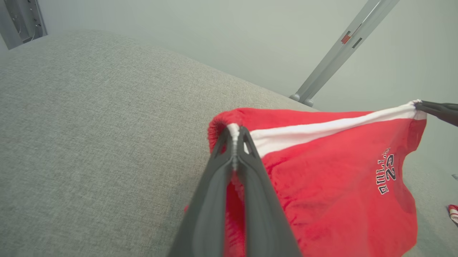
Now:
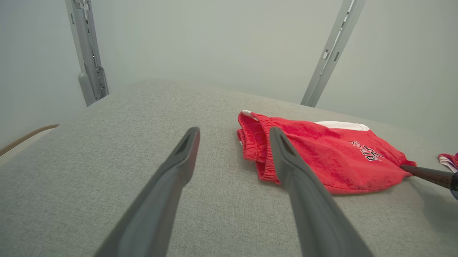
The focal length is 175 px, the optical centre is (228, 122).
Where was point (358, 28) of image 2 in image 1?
[395, 13]
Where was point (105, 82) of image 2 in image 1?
[40, 18]
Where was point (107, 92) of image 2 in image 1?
[45, 33]
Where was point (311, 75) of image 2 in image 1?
[319, 60]
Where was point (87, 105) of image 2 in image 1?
[8, 48]
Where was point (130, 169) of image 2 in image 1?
out of view
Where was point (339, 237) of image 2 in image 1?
on the gripper
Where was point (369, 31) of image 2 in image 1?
[406, 20]
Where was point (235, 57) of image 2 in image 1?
[229, 15]
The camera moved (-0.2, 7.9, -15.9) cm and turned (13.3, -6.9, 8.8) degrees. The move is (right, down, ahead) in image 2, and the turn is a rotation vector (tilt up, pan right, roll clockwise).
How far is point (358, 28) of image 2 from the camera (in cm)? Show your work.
In image 1: (395, 13)
Lens distortion: too large to triangulate
Depth ≈ 64.0 cm
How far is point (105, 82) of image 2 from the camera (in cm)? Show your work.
In image 1: (40, 18)
Lens distortion: too large to triangulate
Depth ≈ 85.5 cm
